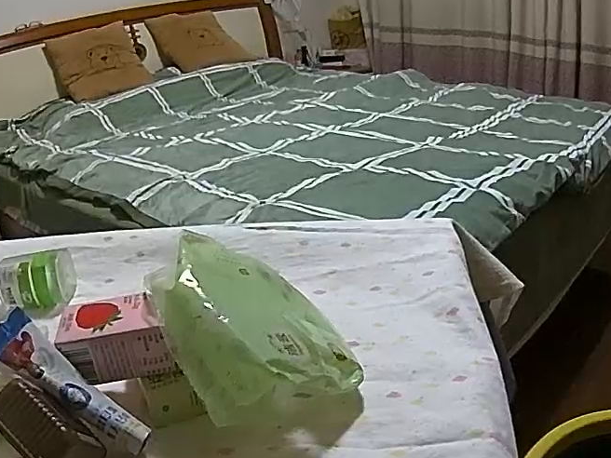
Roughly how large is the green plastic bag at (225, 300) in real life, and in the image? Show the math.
Actual size ≈ 15.0 cm
Edges: (181, 233), (301, 415)
Size in pixels = √((301 − 181)² + (415 − 233)²) = 218 px
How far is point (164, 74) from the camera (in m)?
2.600
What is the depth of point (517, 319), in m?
1.268
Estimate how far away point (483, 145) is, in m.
1.512
